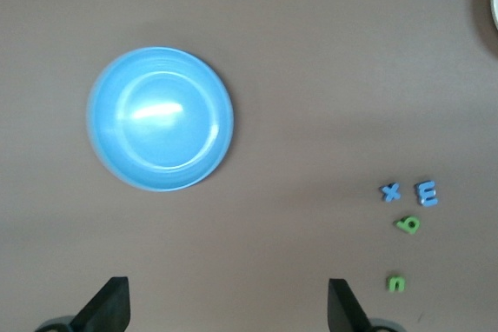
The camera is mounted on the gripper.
Query: From this photo, how wide is the blue plate in centimetres? Format: JSON
Result: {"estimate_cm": 20.1}
